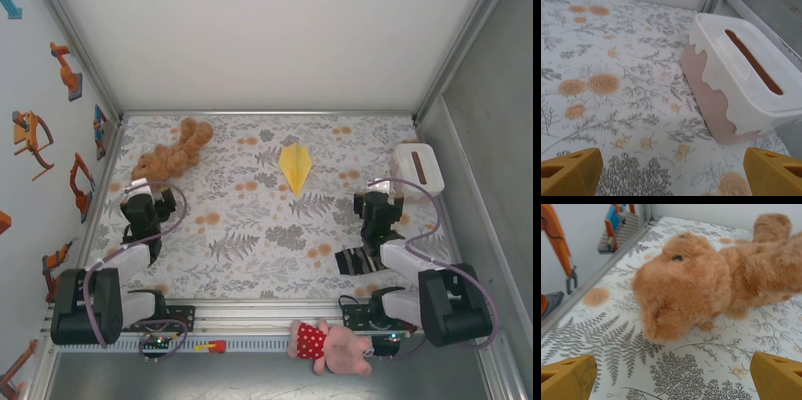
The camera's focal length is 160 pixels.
- The teddy at (704, 277): how do the jaws need to move on all three axes to get there, in centimeters?
= 3.2 right, 2.4 up and 8.8 forward
